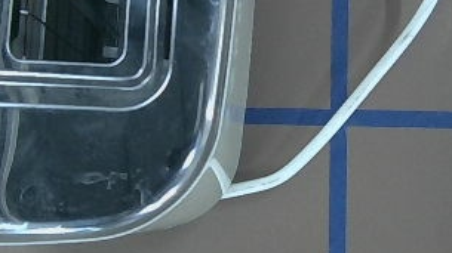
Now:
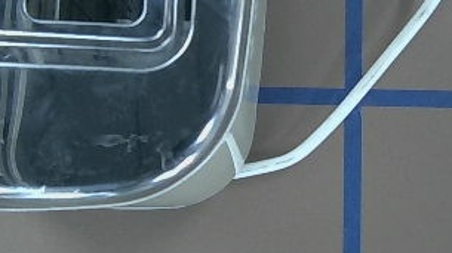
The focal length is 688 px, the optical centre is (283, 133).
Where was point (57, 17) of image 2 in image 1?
[41, 52]
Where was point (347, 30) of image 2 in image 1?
[333, 51]
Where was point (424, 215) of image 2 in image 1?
[409, 234]
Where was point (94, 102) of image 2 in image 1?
[75, 140]
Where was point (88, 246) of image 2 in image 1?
out of view
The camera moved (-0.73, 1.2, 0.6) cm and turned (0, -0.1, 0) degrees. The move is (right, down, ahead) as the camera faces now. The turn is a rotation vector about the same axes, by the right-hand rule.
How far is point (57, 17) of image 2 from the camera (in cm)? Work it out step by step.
In image 1: (41, 52)
Lens distortion: small
Without the rotation = (41, 52) rotated by (0, 0.1, 0) degrees = (42, 52)
Parallax in y = 52 - 17 = 35 px
Pixels from centre = 52 - 133 = -81 px
Depth = (focal length · move down - pixels from centre · move ahead) / parallax = (688 · 1.2 - (-81) · 0.6) / 35 = (825.6 - (-48.6)) / 35 = 874.2 / 35 = 25.0 cm
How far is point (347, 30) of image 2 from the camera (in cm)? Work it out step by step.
In image 1: (333, 51)
Lens distortion: small
Without the rotation = (333, 51) rotated by (0, 0.1, 0) degrees = (334, 51)
Parallax in y = 51 - 30 = 21 px
Pixels from centre = 51 - 133 = -82 px
Depth = (focal length · move down - pixels from centre · move ahead) / parallax = (688 · 1.2 - (-82) · 0.6) / 21 = (825.6 - (-49.2)) / 21 = 874.8 / 21 = 41.7 cm
